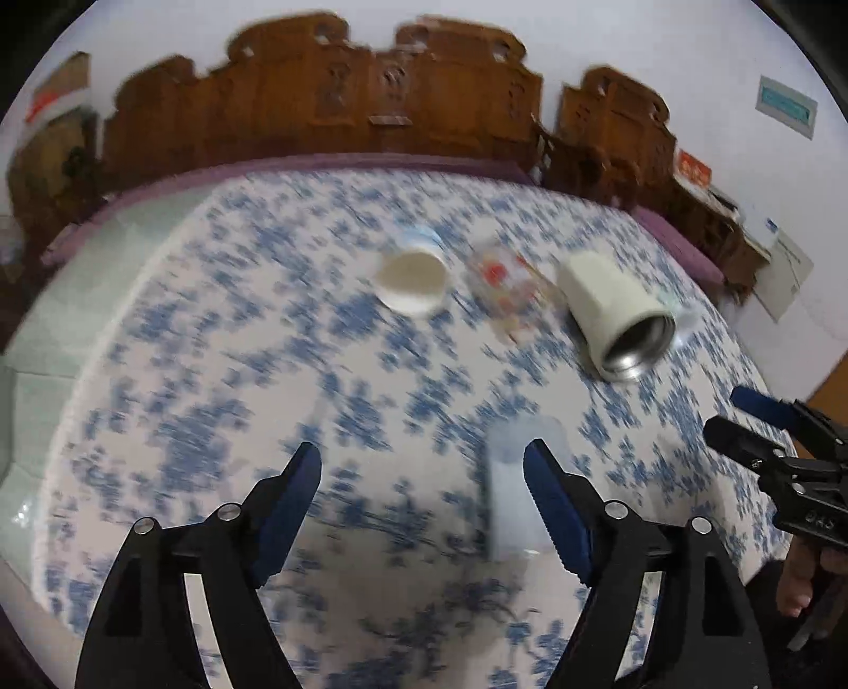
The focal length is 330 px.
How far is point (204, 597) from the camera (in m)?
0.129
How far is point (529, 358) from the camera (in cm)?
29.5
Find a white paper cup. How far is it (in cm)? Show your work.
Pixel: (413, 278)
Endpoints: (383, 256), (448, 285)
Span in the image = √((448 - 383)² + (285 - 256)²) = 71 px
Actual span ≈ 6.5 cm
Depth = focal length · actual span / span in the image = 330 · 6.5 / 71 = 30.2 cm
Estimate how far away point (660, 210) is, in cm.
122.9
